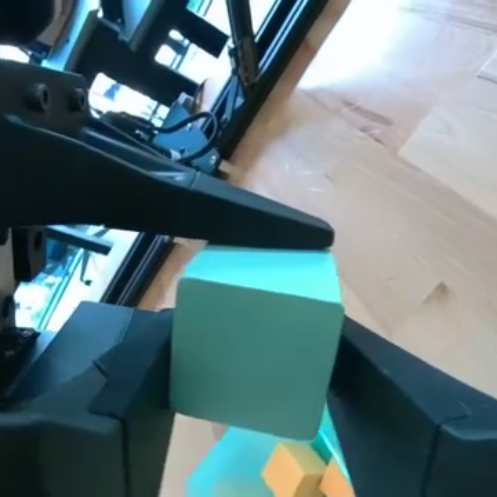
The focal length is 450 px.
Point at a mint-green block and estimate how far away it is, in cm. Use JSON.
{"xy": [258, 338], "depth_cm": 8.2}
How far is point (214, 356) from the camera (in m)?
0.08
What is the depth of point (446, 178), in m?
0.27
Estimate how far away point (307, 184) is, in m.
0.37
